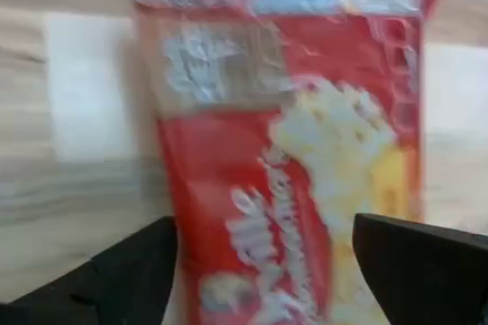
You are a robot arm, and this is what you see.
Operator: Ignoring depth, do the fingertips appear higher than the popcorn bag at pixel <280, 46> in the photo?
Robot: No.
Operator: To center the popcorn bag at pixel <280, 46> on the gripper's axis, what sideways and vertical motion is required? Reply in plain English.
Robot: Adjust 0.7 cm to the right and 5.3 cm up.
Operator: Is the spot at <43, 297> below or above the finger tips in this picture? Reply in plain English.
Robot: The spot at <43, 297> appears below the finger tips in the picture.
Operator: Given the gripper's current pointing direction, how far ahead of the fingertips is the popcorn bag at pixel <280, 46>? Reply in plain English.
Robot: The popcorn bag at pixel <280, 46>: 3.4 cm.
